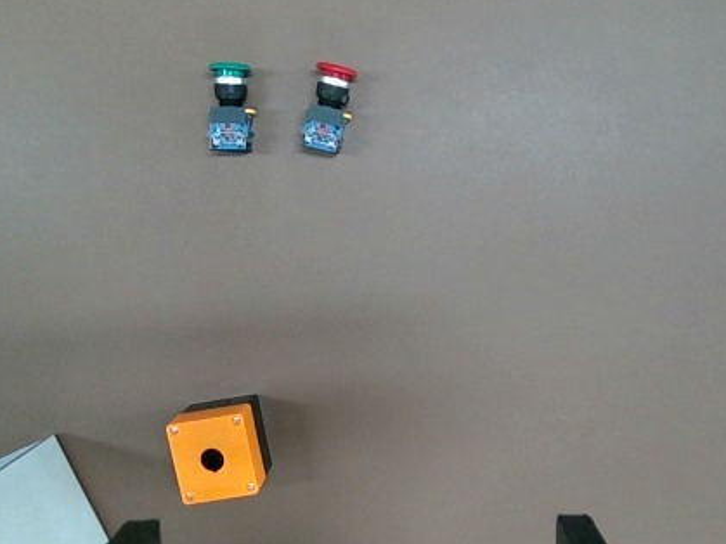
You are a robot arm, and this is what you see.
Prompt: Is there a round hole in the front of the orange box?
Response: Yes, there is a round dark hole in its front face.

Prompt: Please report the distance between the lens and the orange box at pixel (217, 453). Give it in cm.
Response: approximately 63.2 cm

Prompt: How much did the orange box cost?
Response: Can't tell from the photo.

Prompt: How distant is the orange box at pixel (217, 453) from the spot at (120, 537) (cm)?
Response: approximately 50.7 cm

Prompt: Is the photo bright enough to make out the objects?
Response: Yes, the lighting is good enough to see the objects clearly.

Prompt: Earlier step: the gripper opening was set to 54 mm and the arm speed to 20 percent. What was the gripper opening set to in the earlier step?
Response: The gripper opening was set to 54 mm.

